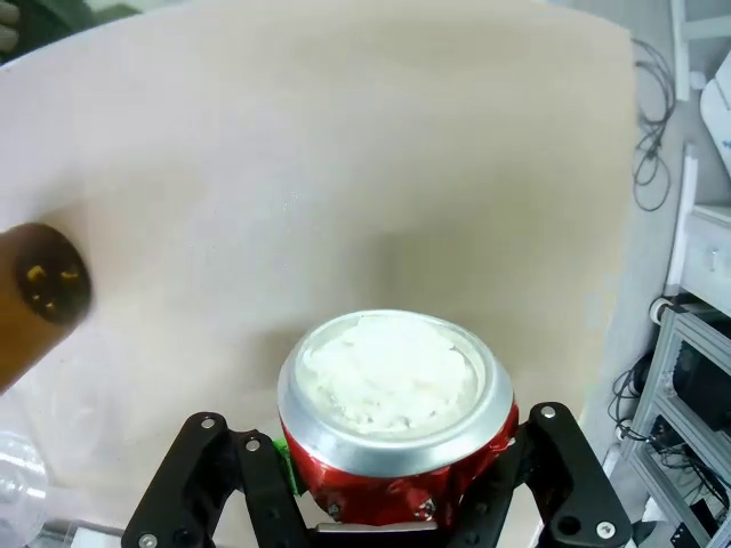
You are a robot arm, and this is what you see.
Prompt: whether point x=256, y=138 is farther from the viewer than the red can @ x=394, y=400
Response: Yes

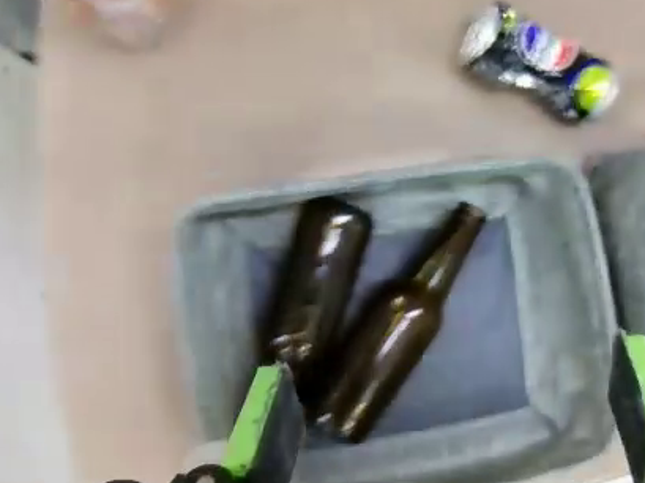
Prompt: whether the Bottle basket @ x=555, y=289 is farther from the viewer than point x=185, y=351
Response: Yes

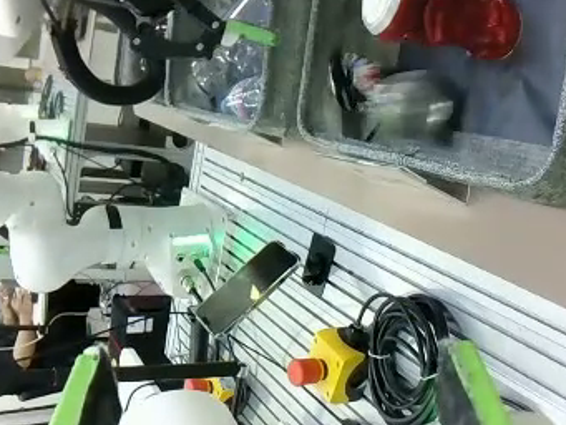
Prompt: whether point x=211, y=183 is farther from the viewer than point x=273, y=379
Response: Yes

